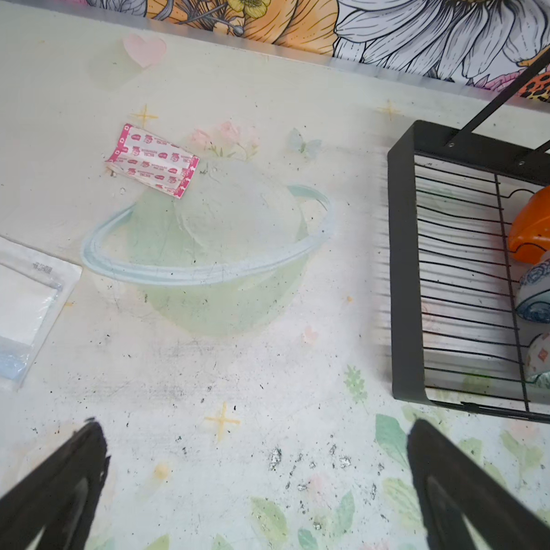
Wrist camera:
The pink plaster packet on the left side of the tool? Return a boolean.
True

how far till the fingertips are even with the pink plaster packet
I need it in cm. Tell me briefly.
30.1 centimetres.

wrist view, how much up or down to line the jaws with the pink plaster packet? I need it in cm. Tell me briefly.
That's 3.1 centimetres up, gripper frame.

